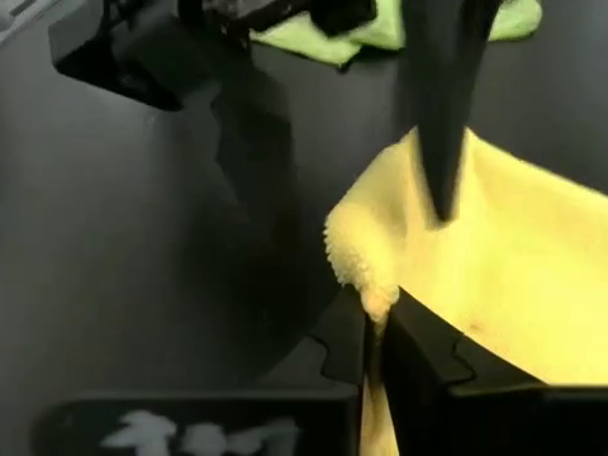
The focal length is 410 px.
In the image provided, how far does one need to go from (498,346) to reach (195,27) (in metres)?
0.153

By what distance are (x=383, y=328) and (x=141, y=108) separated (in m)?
0.230

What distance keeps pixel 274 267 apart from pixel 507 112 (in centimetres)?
17.9

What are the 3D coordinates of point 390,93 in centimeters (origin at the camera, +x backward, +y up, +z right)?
(-26.4, 8.8, 5.7)

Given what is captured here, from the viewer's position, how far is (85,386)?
14.7 cm

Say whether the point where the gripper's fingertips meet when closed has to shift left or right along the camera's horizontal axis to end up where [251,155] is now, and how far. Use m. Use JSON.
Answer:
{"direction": "left", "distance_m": 0.035}

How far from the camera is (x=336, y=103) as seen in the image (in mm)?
257

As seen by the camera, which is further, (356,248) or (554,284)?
(554,284)

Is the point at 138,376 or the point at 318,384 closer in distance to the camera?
the point at 318,384

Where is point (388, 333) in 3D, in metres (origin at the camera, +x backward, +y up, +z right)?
(-0.086, -0.022, 0.018)

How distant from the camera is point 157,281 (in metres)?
0.175

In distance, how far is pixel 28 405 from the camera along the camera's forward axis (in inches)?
5.66

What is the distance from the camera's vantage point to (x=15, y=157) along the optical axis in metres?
0.231

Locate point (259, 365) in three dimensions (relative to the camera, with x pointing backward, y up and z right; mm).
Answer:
(-150, -50, -16)

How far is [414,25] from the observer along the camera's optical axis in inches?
3.97

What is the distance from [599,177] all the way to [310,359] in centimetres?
21.5

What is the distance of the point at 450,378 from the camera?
5.9 cm

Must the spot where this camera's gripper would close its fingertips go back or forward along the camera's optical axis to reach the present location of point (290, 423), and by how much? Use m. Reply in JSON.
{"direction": "back", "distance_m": 0.072}

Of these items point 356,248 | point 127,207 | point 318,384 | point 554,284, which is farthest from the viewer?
point 127,207

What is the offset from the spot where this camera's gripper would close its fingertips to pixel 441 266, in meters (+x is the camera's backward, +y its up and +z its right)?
(-0.046, 0.004, 0.035)

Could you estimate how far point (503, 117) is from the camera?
24.4 centimetres

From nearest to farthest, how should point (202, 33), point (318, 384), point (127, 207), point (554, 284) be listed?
point (318, 384)
point (202, 33)
point (554, 284)
point (127, 207)

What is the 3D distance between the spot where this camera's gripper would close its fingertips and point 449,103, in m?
0.058

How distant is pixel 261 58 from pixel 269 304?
0.656 feet

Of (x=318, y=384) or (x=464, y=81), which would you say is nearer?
(x=318, y=384)

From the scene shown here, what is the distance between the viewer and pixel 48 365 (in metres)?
0.153

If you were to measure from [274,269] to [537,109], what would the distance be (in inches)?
7.75
